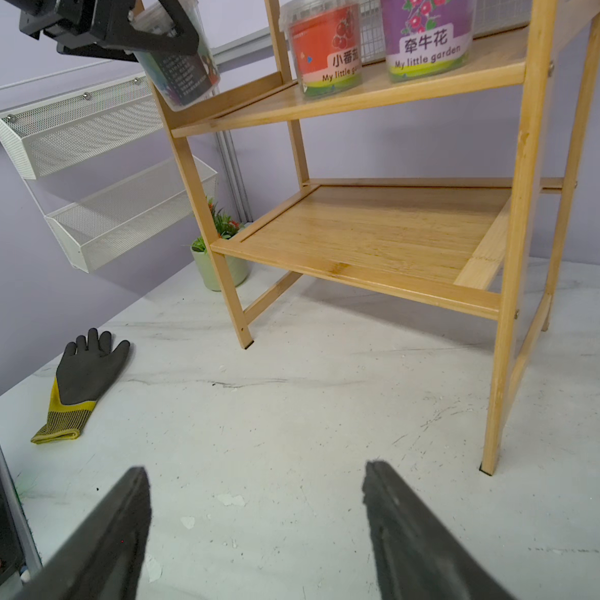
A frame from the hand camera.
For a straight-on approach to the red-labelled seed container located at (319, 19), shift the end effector 4.7 cm to the right and 14.1 cm up.
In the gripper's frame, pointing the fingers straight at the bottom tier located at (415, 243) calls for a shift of 15.8 cm to the right and 3.0 cm down.
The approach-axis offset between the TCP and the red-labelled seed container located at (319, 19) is 25.9 cm.
